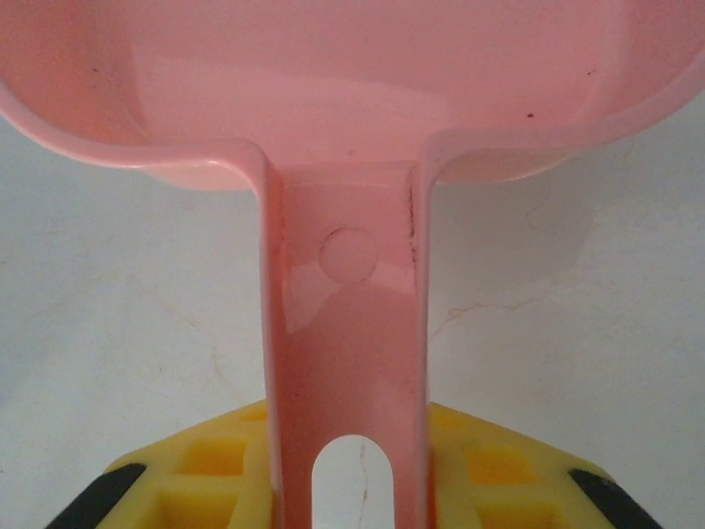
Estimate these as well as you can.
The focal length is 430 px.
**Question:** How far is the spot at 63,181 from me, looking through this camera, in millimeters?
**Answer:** 249 mm.

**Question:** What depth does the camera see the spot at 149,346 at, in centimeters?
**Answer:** 20.9 cm.

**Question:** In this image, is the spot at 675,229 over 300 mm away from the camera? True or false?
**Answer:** False.

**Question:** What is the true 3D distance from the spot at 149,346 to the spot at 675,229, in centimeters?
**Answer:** 22.0 cm.

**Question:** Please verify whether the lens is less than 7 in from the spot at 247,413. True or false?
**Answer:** True.

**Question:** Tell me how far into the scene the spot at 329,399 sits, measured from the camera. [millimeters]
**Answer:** 69 mm.

